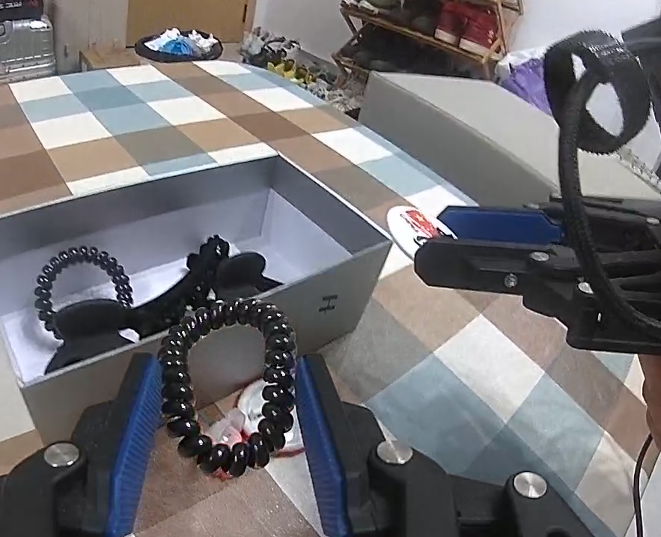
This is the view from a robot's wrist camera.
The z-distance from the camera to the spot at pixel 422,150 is 53 centimetres.
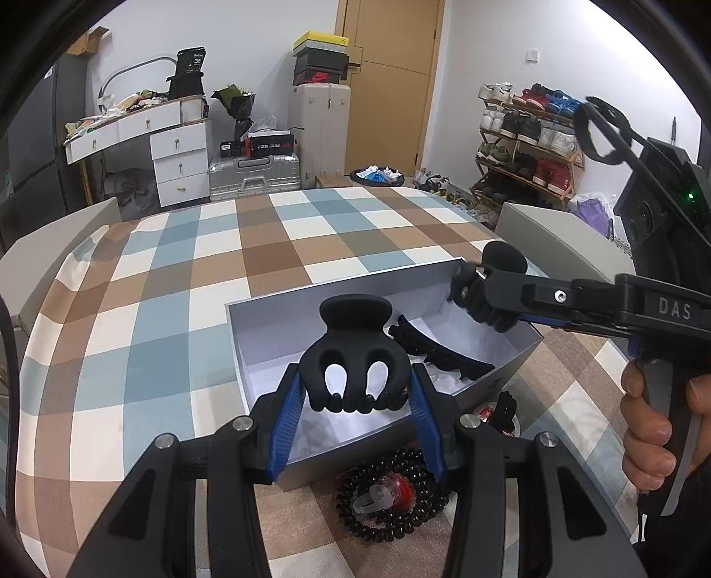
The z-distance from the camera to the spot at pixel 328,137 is 137 centimetres.
